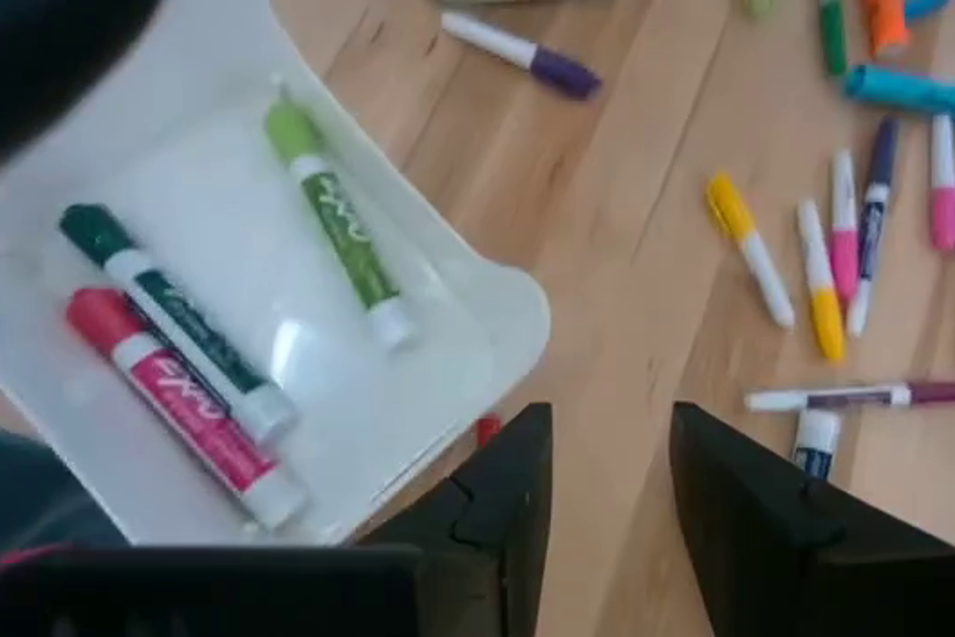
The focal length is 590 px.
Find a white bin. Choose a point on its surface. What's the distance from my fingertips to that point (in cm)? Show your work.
Where the fingertips would meet: at (616, 433), depth ≈ 11.0 cm
White bin: at (195, 215), depth ≈ 25.1 cm
Forward = object depth - fingertip depth = 25.1 - 11.0 = 14.1 cm
Right of the fingertips ≈ -16.9 cm
Down from the fingertips ≈ -6.9 cm
Distance = √(forward² + right² + down²) = √(14.1² + (-16.9)² + (-6.9)²) = 23.1 cm
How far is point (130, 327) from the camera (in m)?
0.223
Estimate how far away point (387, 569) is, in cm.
3.5
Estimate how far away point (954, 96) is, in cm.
34.0
